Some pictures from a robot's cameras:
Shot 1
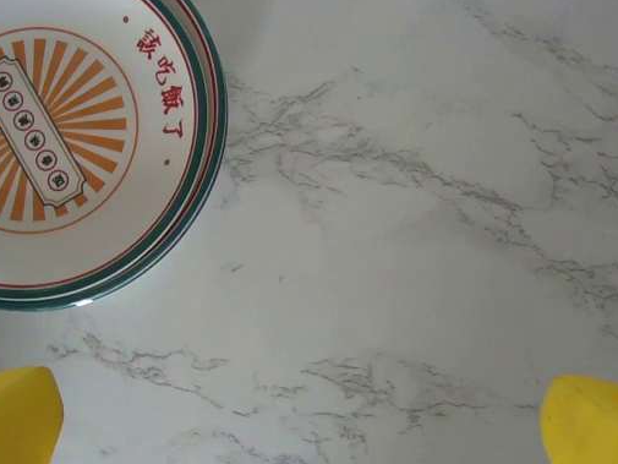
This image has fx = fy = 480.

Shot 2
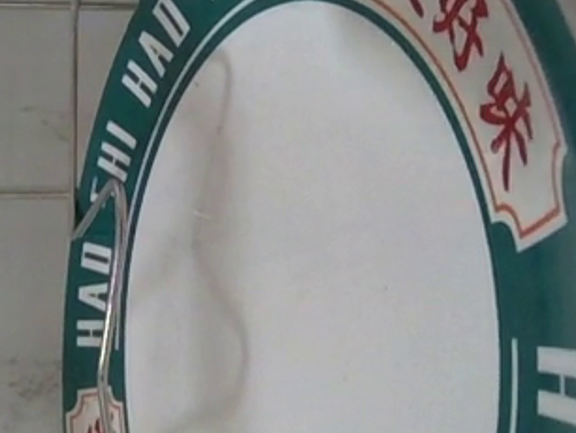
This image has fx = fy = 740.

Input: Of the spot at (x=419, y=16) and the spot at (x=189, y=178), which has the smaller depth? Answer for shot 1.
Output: Between the spot at (x=419, y=16) and the spot at (x=189, y=178), the lens is nearest to the spot at (x=189, y=178).
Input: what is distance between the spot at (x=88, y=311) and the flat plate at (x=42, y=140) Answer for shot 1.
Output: As the crow flies, the spot at (x=88, y=311) to the flat plate at (x=42, y=140) is 9.6 cm.
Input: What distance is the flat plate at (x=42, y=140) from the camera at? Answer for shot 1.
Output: Along the camera's viewing axis, the flat plate at (x=42, y=140) is 25.4 cm out.
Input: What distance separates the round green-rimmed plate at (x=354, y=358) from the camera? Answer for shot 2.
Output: The range from the camera to the round green-rimmed plate at (x=354, y=358) is 12.4 cm.
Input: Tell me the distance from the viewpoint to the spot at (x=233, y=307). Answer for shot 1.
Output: The depth of the spot at (x=233, y=307) is 25.9 cm.
